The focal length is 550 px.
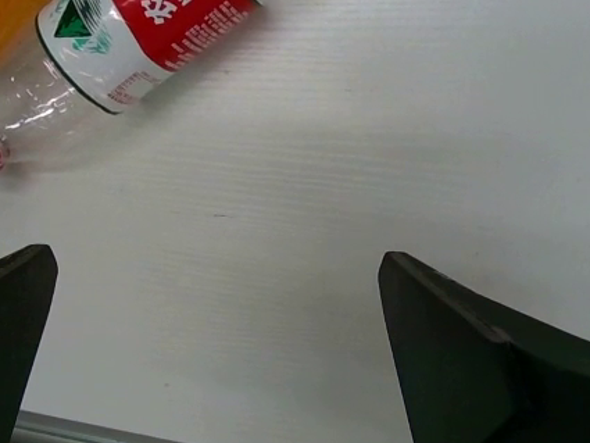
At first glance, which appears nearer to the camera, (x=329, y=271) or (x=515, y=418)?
(x=515, y=418)

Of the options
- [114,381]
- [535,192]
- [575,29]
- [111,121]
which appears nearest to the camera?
[575,29]

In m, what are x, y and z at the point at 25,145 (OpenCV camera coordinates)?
(-0.142, -0.040, 0.271)

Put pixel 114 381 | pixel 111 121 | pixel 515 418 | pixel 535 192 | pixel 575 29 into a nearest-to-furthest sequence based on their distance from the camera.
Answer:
pixel 515 418
pixel 575 29
pixel 535 192
pixel 111 121
pixel 114 381

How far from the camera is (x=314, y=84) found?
0.29 m

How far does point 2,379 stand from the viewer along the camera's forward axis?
0.11m

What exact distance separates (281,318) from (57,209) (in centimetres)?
15.5

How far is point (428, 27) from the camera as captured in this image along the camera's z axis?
0.27 m

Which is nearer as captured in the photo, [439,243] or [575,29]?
[575,29]

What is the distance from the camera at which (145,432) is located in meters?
0.36

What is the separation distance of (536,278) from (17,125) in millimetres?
282

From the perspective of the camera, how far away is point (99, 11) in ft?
0.76

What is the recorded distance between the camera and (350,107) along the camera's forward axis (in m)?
0.29

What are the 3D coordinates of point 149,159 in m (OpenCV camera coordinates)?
(-0.086, -0.037, 0.311)

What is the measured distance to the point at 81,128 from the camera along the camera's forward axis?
27.0 cm

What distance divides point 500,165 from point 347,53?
9.7 cm

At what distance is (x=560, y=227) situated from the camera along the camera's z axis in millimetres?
291

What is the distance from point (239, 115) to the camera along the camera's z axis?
29.7 centimetres

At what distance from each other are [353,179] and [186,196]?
0.10 meters

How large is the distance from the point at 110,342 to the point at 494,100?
0.884ft

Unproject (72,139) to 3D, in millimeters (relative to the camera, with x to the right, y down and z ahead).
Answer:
(-118, -44, 277)

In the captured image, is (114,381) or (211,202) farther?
(114,381)

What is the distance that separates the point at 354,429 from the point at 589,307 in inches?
5.83
